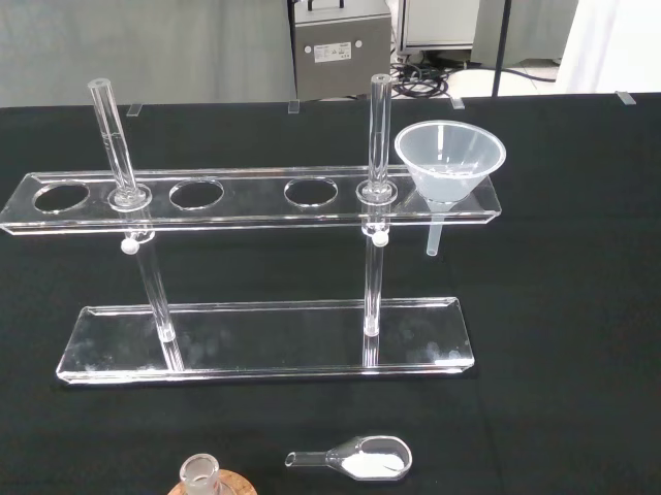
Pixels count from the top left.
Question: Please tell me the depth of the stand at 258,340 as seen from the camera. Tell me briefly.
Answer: Somewhere near 0.647 m.

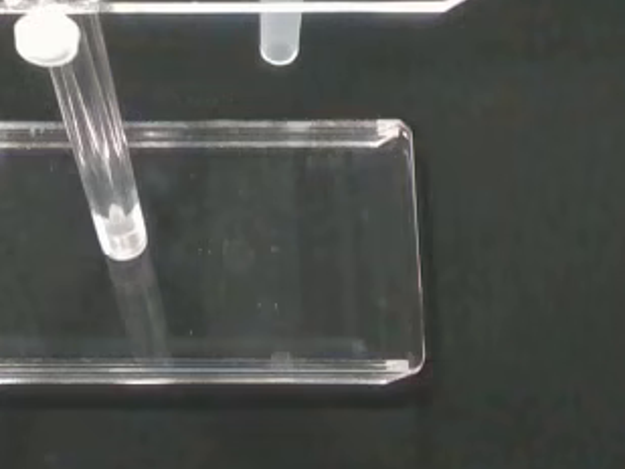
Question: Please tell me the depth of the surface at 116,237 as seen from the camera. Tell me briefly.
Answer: Somewhere near 0.394 m.

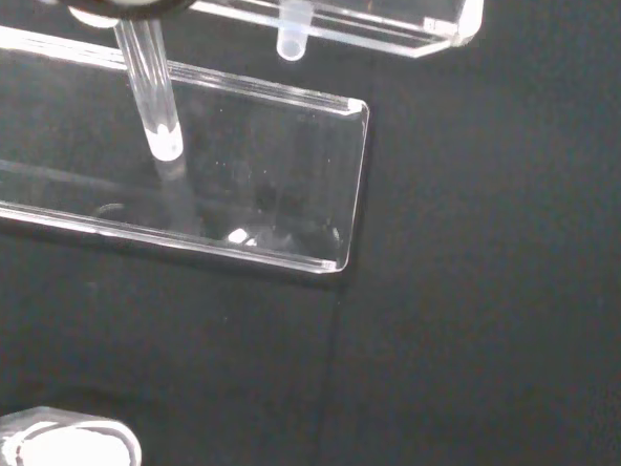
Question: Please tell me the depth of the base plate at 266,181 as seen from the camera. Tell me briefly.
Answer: Somewhere near 0.330 m.

